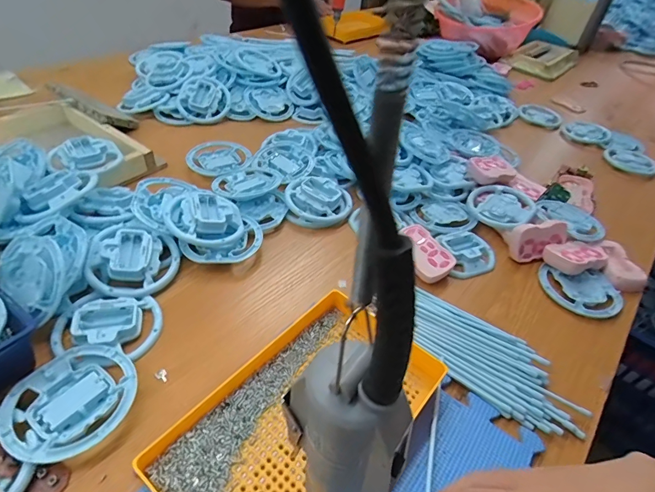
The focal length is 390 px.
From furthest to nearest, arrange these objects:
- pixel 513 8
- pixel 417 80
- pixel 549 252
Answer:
pixel 513 8 > pixel 417 80 > pixel 549 252

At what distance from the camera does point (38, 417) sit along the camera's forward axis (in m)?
0.350

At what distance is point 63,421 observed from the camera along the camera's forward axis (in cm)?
35.1

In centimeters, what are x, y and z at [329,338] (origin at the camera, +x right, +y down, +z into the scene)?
(0.3, 10.0, 42.9)

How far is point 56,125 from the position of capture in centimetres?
67.5

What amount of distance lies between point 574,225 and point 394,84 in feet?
1.680

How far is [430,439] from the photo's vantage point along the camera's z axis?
36.0cm

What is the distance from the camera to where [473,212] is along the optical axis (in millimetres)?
625

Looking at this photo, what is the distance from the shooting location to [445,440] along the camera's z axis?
370 mm

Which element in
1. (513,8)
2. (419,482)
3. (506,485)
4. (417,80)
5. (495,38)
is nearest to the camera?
(506,485)

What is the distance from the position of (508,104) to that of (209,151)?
701 mm

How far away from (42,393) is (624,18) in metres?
2.381

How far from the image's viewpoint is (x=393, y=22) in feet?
4.787

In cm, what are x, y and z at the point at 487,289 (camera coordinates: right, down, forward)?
(21.7, 5.9, 53.1)

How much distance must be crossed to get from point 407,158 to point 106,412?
56.1 cm

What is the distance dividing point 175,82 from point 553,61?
1.299 m

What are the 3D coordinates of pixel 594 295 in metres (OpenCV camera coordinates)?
(0.363, 0.067, 0.527)

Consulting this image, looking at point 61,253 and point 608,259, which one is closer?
point 61,253

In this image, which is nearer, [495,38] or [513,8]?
[495,38]

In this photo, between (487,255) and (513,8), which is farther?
(513,8)

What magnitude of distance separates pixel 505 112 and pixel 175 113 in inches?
29.16

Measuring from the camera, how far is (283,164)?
2.238 ft

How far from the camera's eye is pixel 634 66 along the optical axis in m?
1.480
